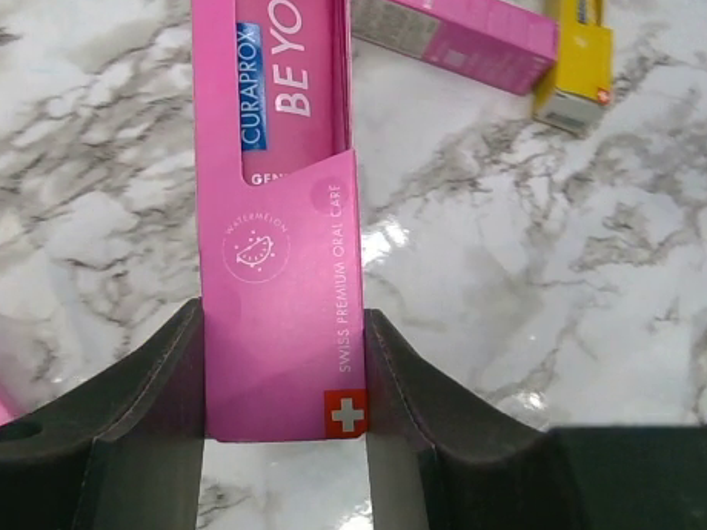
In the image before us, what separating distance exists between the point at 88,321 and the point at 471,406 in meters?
0.238

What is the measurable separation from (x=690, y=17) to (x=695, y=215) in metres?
0.174

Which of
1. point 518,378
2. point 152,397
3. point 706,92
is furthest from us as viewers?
point 706,92

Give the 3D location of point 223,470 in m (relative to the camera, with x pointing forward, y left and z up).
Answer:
(0.276, 0.060, -0.095)

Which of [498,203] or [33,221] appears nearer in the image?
[33,221]

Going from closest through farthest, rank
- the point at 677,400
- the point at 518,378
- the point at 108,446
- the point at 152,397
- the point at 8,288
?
the point at 108,446
the point at 152,397
the point at 8,288
the point at 518,378
the point at 677,400

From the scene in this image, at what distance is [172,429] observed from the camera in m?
0.093

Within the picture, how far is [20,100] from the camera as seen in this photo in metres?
0.302

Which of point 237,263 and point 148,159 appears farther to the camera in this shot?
point 148,159

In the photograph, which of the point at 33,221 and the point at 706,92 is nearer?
the point at 33,221

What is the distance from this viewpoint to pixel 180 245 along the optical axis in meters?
0.302

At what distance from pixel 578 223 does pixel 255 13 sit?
288 millimetres

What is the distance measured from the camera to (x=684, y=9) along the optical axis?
0.469 m

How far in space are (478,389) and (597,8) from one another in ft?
0.912

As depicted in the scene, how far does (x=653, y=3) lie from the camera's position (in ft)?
1.517

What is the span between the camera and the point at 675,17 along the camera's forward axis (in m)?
0.464

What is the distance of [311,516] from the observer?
281 mm

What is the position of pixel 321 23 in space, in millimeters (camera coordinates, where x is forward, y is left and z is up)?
(147, 8, 60)

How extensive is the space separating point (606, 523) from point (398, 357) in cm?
7.7

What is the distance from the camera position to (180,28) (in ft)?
1.120

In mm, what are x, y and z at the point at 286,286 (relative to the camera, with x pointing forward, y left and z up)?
(132, 15, -5)

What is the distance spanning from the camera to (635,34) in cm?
44.5

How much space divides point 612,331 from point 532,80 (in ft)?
0.526
